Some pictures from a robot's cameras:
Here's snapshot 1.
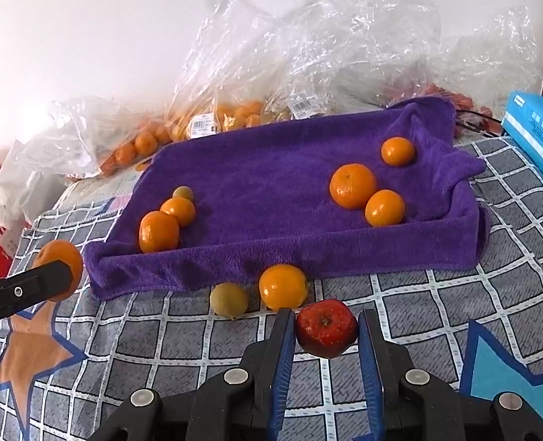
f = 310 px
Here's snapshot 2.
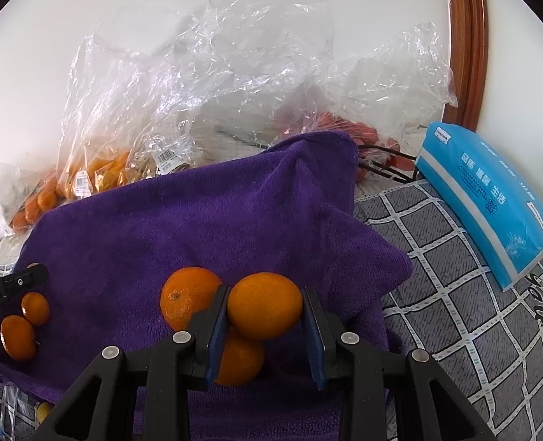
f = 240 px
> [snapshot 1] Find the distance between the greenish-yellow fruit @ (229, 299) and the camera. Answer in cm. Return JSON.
{"estimate_cm": 21.6}
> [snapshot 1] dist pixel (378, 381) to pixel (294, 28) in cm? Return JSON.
{"estimate_cm": 46.2}
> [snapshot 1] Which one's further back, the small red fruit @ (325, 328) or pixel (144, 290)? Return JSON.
{"estimate": "pixel (144, 290)"}
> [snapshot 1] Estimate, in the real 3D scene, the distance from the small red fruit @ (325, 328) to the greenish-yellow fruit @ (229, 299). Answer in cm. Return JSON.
{"estimate_cm": 12.3}
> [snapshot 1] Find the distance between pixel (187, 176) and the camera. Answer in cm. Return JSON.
{"estimate_cm": 37.6}
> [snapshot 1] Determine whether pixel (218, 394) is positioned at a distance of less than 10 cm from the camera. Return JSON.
{"estimate": true}
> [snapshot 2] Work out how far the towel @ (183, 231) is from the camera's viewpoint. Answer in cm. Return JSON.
{"estimate_cm": 19.6}
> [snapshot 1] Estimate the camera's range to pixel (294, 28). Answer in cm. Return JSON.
{"estimate_cm": 39.6}
